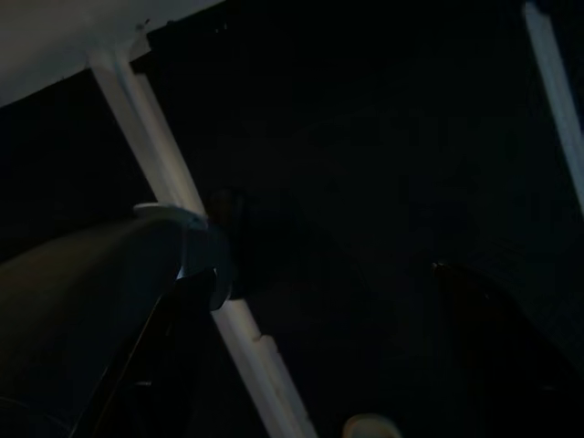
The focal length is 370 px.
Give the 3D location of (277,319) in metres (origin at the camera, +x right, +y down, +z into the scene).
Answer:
(-0.024, 0.188, 0.668)

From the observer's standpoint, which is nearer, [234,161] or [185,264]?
[185,264]

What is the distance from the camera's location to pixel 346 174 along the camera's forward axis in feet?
2.035

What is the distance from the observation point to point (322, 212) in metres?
0.631

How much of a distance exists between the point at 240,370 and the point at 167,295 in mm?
658

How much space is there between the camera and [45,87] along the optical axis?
0.616 m

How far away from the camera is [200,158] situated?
0.623m

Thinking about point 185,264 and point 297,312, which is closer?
point 185,264

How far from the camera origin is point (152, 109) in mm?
614

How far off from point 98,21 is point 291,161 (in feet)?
1.252

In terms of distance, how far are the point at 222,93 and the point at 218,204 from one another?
0.181m

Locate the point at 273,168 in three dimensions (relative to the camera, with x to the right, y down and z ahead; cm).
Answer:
(-3.0, -7.8, 62.1)

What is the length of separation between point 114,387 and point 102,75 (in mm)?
665

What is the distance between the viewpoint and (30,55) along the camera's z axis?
0.608 m

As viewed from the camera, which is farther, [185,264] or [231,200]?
[231,200]

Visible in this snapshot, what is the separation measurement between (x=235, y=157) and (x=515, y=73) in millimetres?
470

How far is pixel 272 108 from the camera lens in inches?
23.88

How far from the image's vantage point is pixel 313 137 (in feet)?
2.009

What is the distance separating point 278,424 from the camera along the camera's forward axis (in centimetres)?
70.0

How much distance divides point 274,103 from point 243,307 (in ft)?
1.161

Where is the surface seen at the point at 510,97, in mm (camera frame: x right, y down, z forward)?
(354, -191, 601)
